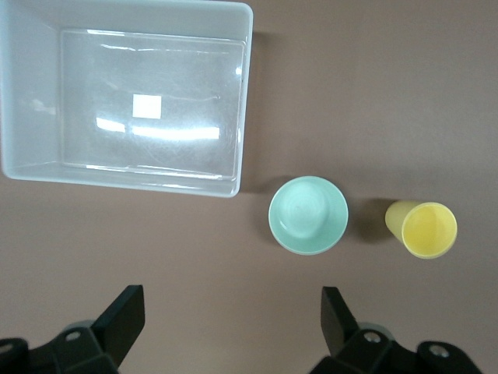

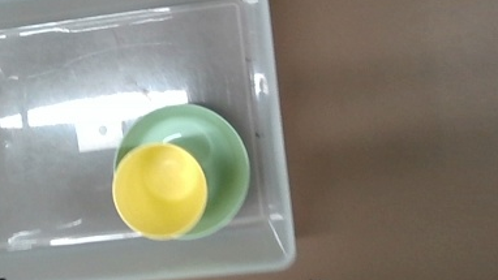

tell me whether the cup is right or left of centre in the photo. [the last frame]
left
